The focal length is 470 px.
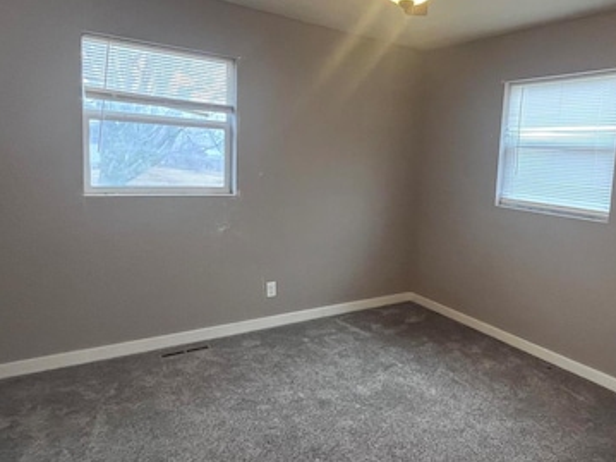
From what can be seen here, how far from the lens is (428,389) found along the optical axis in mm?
2845

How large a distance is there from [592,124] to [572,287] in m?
1.12

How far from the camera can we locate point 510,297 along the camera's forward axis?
3455mm

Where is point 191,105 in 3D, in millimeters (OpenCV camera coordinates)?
(-766, -878, 3392)

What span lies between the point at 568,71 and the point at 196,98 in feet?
8.52

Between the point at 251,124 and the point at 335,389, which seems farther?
the point at 251,124

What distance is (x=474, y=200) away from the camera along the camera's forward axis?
373cm

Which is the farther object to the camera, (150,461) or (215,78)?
(215,78)

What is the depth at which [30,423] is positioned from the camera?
2.66m

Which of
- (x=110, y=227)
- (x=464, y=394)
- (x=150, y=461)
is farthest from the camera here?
(x=110, y=227)

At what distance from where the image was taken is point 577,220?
2897mm

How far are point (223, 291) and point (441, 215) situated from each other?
1.96 meters

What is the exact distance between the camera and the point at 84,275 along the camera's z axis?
3.27 meters

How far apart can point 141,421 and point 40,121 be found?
1787mm

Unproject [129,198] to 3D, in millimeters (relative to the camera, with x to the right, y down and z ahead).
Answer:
(-1115, -226, 3310)

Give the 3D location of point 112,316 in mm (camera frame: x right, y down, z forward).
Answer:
(-1225, 547, 3386)

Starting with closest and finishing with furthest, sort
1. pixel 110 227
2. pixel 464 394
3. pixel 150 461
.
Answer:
pixel 150 461 < pixel 464 394 < pixel 110 227

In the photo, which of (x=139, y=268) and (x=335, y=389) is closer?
(x=335, y=389)

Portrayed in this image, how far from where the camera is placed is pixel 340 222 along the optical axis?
408 centimetres

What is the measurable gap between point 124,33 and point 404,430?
2.87 meters

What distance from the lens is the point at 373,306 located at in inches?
171

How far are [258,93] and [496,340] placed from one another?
8.72ft

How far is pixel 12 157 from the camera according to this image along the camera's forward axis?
117 inches
